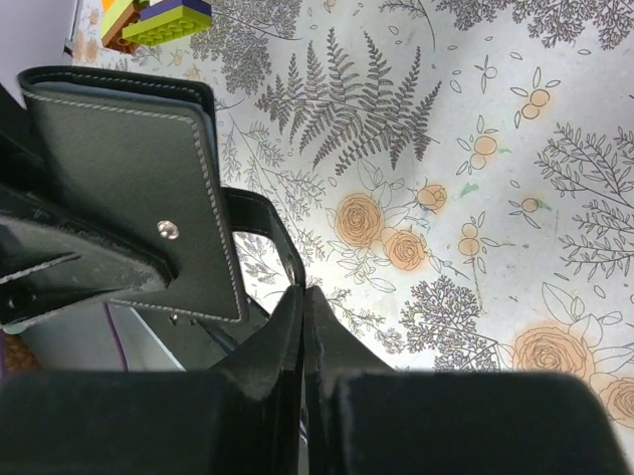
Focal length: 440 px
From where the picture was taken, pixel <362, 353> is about 8.7 centimeters away.
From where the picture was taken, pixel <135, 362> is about 50.3 centimeters away.
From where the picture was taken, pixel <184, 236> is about 15.9 centimeters away.
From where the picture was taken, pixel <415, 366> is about 29.5 centimeters away.
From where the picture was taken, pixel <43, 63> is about 62.0 centimeters away.
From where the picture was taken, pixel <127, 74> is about 14.7 centimeters away.
